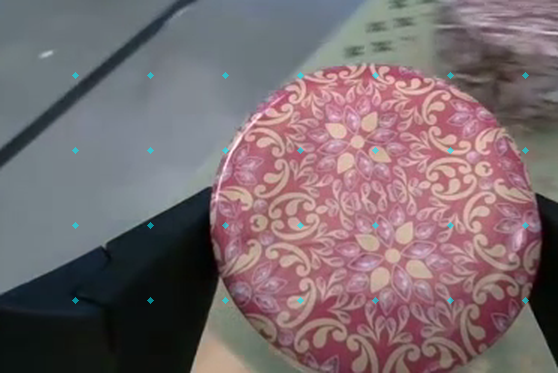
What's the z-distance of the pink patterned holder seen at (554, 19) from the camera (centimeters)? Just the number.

12.4

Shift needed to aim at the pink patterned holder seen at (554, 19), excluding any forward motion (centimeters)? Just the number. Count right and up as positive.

[+5.0, +3.8]

